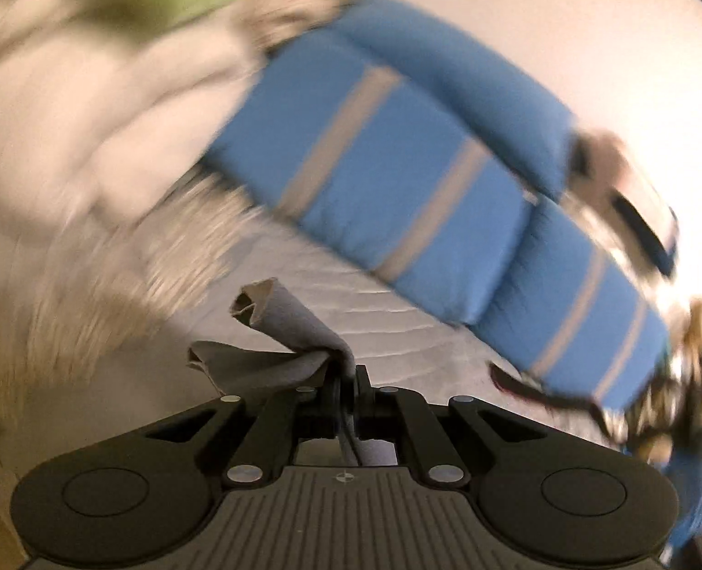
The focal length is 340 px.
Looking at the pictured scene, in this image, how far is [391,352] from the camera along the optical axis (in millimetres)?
478

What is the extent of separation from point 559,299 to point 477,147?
341 millimetres

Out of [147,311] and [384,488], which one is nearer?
[384,488]

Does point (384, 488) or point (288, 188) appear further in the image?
point (288, 188)

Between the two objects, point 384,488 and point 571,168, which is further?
point 571,168

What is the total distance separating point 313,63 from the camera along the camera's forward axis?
480 millimetres

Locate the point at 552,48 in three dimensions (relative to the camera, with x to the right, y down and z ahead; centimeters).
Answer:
(56.2, -66.1, 65.1)

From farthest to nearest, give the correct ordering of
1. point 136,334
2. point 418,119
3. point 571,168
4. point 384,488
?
point 571,168 > point 418,119 > point 136,334 > point 384,488

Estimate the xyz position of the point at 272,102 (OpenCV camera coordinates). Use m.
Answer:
(-0.123, -0.290, 0.476)

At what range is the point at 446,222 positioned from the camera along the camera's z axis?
1.855 ft

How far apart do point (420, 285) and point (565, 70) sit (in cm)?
77.5

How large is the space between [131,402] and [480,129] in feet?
2.386

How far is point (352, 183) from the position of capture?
0.532m

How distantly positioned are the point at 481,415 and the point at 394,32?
0.730m

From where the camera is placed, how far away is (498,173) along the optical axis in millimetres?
581

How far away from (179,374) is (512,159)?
2.319ft

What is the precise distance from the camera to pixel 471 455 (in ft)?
0.234

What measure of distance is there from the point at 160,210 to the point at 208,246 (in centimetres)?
8.3

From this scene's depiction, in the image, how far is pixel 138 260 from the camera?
1.003 feet

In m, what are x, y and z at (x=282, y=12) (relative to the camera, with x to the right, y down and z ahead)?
(-0.113, -0.466, 0.435)

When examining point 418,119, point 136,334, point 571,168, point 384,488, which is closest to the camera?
point 384,488

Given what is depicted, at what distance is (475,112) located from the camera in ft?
1.961

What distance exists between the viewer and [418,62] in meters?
0.569
